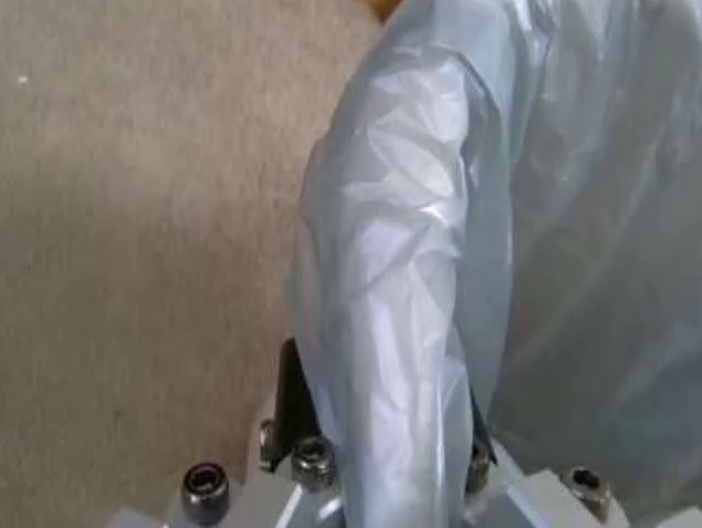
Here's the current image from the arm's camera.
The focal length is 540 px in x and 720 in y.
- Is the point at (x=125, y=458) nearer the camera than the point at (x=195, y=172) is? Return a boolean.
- True
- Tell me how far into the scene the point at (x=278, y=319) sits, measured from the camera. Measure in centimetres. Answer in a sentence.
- The point at (x=278, y=319) appears at a camera distance of 36.1 centimetres.
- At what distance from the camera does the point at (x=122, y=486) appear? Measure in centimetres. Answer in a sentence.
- The point at (x=122, y=486) has a depth from the camera of 28.3 centimetres.
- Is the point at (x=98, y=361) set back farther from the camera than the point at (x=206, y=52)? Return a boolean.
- False
